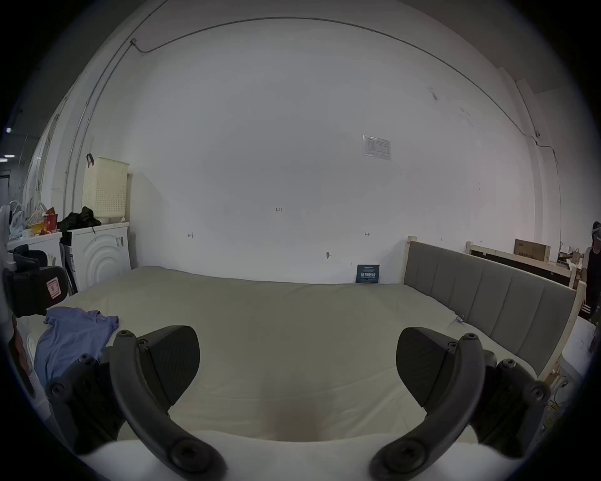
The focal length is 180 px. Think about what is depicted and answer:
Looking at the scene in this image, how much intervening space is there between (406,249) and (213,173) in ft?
4.78

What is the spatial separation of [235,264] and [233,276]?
89 millimetres

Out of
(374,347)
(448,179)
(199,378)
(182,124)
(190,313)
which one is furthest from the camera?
(448,179)

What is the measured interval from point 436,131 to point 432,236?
3.112ft

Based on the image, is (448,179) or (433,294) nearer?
(433,294)

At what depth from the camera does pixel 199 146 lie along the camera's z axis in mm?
1030

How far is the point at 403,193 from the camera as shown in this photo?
1.13m

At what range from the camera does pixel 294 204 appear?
1.11m

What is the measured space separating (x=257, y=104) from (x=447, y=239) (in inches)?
73.14

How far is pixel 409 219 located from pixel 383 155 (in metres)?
0.51

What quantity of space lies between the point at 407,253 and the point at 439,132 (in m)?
1.17

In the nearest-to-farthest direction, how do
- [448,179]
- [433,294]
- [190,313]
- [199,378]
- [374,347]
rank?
[199,378]
[374,347]
[190,313]
[433,294]
[448,179]

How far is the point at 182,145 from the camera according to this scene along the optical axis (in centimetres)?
101.9

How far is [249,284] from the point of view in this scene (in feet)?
3.36

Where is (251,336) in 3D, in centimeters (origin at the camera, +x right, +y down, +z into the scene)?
(-16.9, 32.9, 54.2)

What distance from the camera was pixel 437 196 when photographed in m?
1.15

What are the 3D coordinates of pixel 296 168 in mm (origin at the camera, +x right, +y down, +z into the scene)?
(-28, -466, 1087)

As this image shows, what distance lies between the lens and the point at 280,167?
3.545 ft

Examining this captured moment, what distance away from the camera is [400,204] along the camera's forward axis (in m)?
1.14

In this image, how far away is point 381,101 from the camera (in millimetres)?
1029

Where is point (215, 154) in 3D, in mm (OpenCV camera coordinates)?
(-585, -598, 1046)

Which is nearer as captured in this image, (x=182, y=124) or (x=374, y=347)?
(x=374, y=347)

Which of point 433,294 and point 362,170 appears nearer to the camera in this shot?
point 433,294
